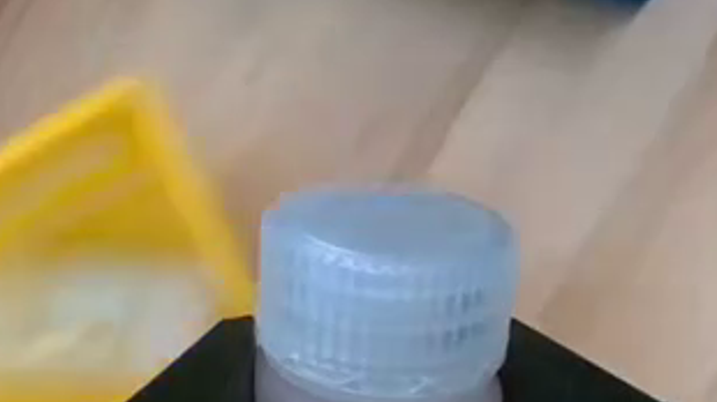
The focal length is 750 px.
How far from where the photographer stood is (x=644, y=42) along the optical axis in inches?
8.09

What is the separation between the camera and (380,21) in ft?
0.682

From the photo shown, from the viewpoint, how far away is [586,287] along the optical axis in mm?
205

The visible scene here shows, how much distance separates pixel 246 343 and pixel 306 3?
13.6cm

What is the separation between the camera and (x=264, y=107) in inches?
8.21

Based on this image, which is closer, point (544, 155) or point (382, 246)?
point (382, 246)

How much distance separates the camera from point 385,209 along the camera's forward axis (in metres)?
0.097

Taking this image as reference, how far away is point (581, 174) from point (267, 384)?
141mm

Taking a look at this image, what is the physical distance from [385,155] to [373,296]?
0.129 m

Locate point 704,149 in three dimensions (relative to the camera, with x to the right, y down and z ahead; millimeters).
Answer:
(91, -14, 204)

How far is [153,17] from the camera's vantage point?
0.211 meters

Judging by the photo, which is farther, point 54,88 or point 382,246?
point 54,88

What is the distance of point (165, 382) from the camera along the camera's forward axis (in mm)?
80

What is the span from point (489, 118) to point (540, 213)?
2.9 centimetres

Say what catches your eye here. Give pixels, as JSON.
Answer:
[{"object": "clear capped vial", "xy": [385, 380]}]

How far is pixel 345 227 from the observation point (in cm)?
8.8

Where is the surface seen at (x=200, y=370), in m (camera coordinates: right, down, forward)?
(-0.018, 0.019, 0.084)
